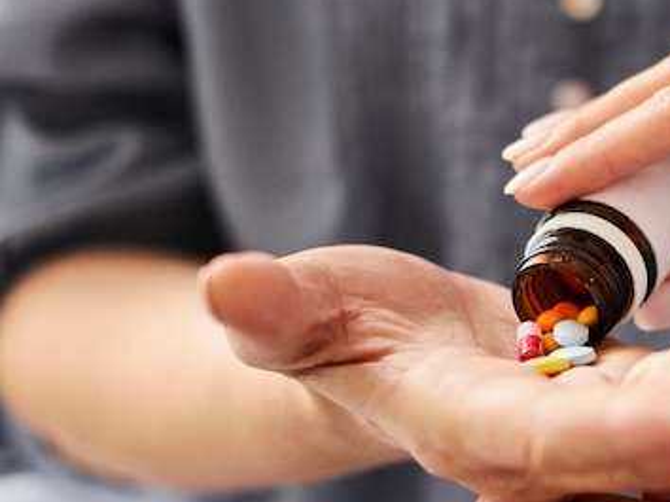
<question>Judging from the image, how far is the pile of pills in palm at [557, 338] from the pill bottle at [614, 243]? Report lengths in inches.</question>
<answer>1.1 in</answer>
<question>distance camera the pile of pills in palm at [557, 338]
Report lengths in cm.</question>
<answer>51.8 cm</answer>
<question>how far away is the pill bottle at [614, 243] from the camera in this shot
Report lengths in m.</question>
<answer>0.520 m</answer>
